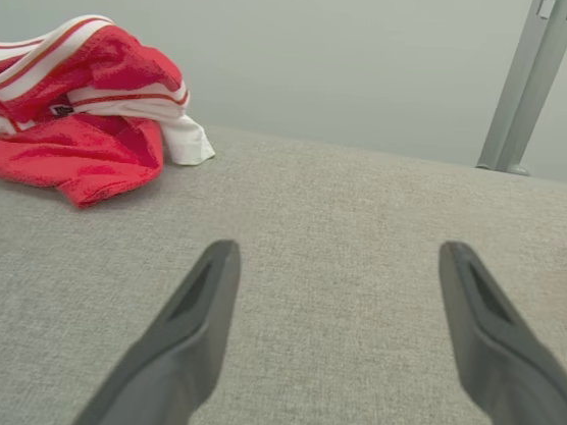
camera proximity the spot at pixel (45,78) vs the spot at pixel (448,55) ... The spot at pixel (45,78).
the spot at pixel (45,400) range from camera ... 0.201 metres.
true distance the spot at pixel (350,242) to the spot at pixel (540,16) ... 0.509 metres.
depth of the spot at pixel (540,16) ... 0.622 metres.
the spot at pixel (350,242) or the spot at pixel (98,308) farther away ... The spot at pixel (350,242).
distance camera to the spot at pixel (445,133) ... 0.694 metres.
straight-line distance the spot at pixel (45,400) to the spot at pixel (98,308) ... 0.051 metres.
